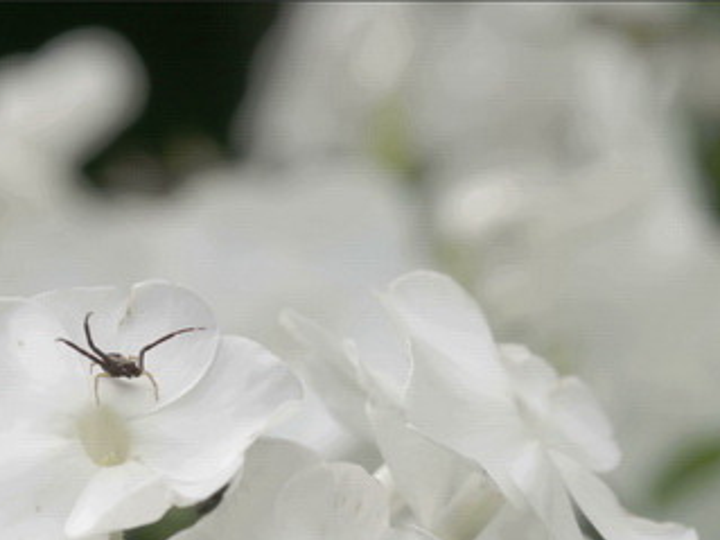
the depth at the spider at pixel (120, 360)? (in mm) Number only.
204
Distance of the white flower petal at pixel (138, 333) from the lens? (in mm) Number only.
206
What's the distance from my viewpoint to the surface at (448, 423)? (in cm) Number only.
20.9
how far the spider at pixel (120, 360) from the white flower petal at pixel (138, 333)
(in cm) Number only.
0.3
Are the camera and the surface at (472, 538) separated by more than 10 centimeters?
Yes
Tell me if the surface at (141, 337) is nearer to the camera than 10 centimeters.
No
